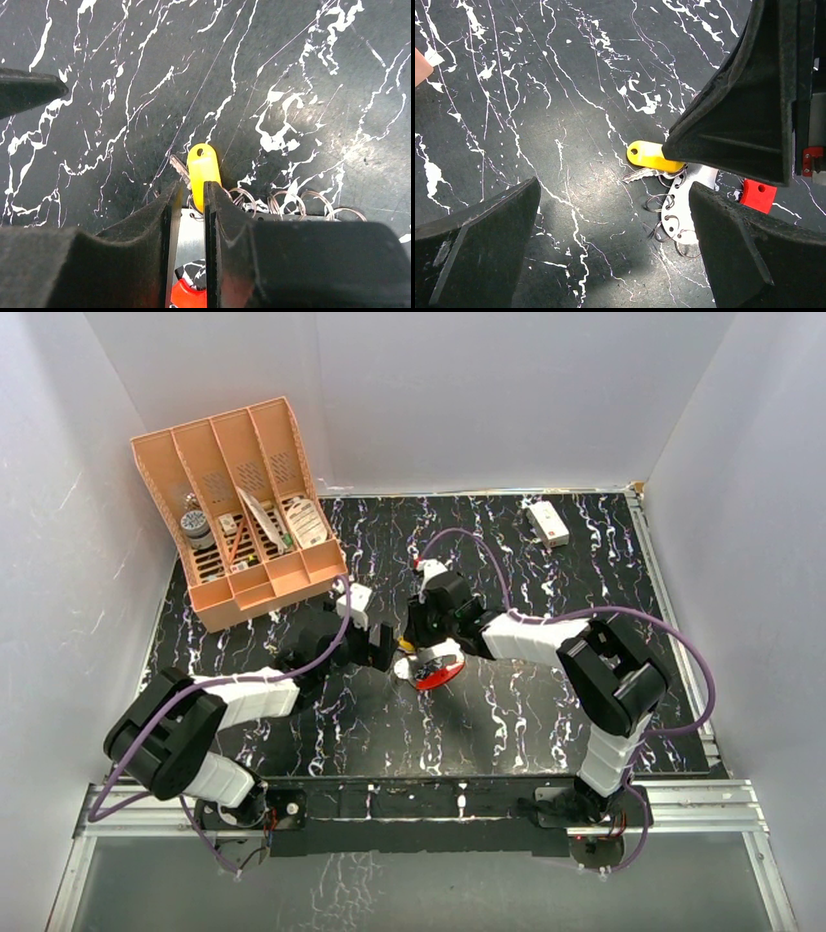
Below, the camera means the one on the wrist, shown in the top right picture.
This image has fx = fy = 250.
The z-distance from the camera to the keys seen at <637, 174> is 21.5 cm.
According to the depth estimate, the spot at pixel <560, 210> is 20.1 cm from the camera.
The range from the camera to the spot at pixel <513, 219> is 11.4 cm.
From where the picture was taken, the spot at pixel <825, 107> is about 10.3 cm away.
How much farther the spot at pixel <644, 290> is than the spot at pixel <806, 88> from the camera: 9.7 cm.
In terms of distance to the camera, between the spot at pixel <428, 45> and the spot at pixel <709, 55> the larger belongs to the spot at pixel <709, 55>.
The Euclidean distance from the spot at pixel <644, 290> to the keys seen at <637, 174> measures 9.0 cm.
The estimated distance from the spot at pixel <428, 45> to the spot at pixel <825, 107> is 29.5 cm.
